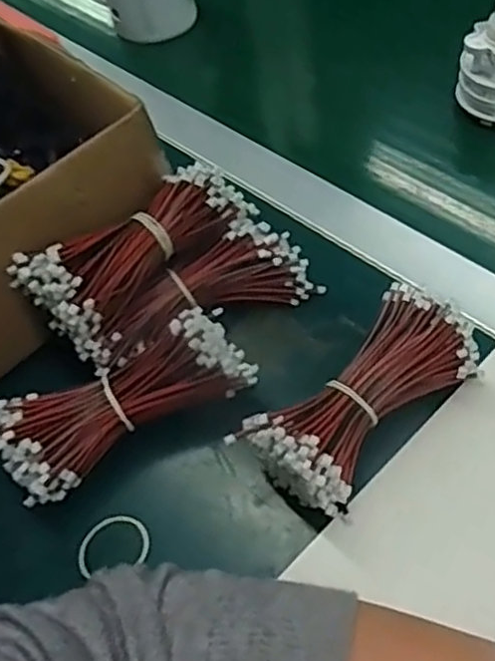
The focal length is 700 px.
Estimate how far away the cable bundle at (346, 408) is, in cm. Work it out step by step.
Endpoints: (449, 303), (277, 487)
Physical size ≈ 12.9 cm
Size in pixels = √((449 - 277)² + (487 - 303)²) = 252 px
Depth = focal length · physical size / size in pixels = 700 · 12.9 / 252 = 35.8 cm
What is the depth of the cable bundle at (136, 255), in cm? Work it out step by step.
Endpoints: (50, 328), (213, 168)
Physical size ≈ 13.0 cm
Size in pixels = √((213 - 50)² + (328 - 168)²) = 228 px
Depth = focal length · physical size / size in pixels = 700 · 13.0 / 228 = 39.9 cm
